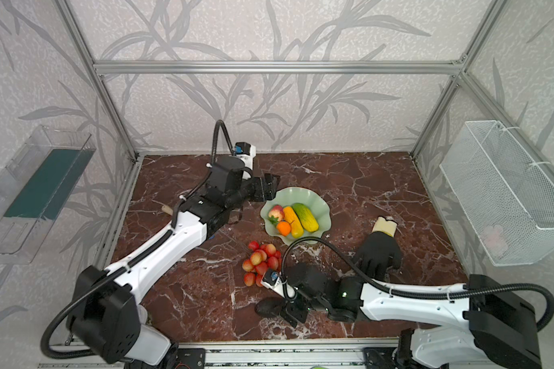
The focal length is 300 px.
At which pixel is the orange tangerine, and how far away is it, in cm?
(283, 227), 97.5 cm
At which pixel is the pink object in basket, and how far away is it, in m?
(494, 240), 0.748 m
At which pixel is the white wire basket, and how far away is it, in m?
(531, 224), 0.610 m
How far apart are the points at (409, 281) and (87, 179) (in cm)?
106.6
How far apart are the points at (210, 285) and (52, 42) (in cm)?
81.0
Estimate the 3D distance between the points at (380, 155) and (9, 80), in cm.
122.0
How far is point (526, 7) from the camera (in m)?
0.761
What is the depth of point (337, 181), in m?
1.152
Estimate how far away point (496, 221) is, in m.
0.816
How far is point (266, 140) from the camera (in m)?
1.229
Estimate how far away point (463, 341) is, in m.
0.515
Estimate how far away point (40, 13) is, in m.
0.757
